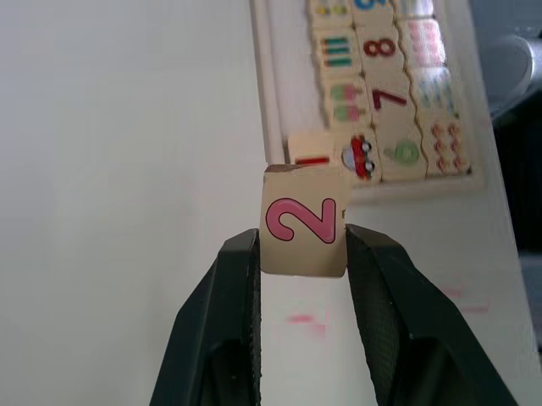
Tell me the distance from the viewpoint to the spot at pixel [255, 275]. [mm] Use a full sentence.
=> The range from the camera to the spot at pixel [255, 275] is 79 mm.
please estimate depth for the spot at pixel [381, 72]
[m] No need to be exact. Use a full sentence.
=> Relative to the camera, the spot at pixel [381, 72] sits at a depth of 0.21 m.
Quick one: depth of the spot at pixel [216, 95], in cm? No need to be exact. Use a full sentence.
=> The spot at pixel [216, 95] appears at a camera distance of 21 cm.
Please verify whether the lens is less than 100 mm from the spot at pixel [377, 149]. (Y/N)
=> N.
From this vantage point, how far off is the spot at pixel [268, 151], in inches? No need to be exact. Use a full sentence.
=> The estimated depth of the spot at pixel [268, 151] from the camera is 8 in.
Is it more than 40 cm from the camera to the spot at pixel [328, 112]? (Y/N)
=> N.
